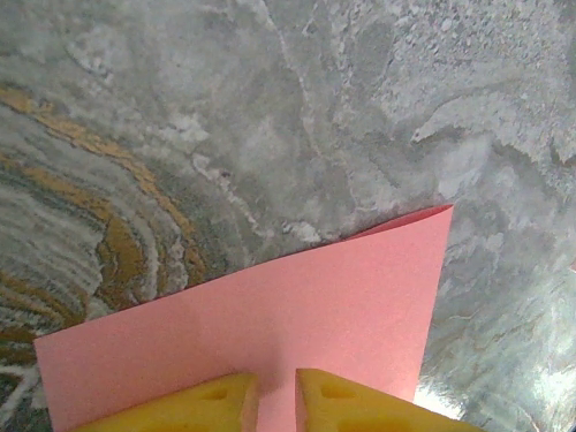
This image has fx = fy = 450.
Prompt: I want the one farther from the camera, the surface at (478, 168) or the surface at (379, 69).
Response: the surface at (478, 168)

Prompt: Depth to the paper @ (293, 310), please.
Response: around 9.1 cm

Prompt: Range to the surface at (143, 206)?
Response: around 6.3 cm

